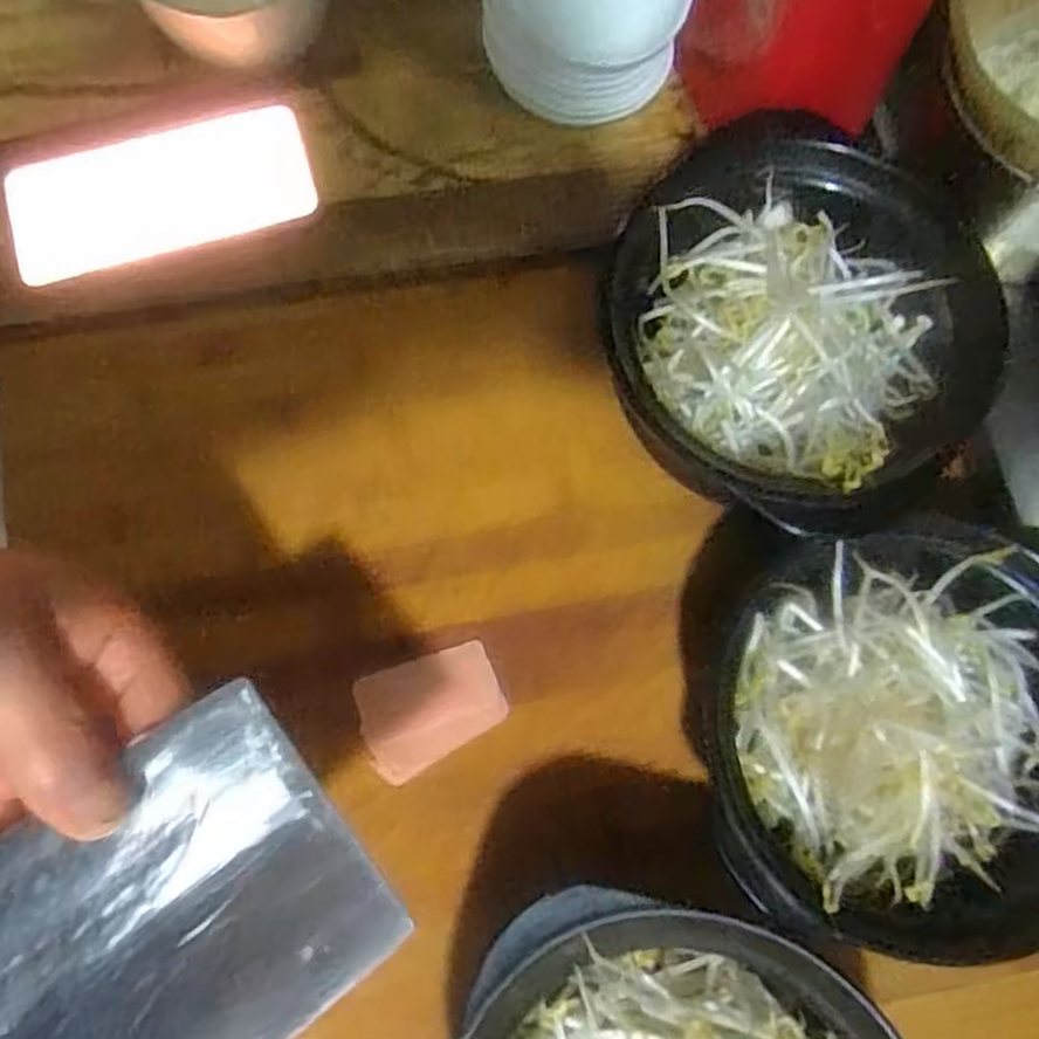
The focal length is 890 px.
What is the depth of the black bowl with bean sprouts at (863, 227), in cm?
41.8
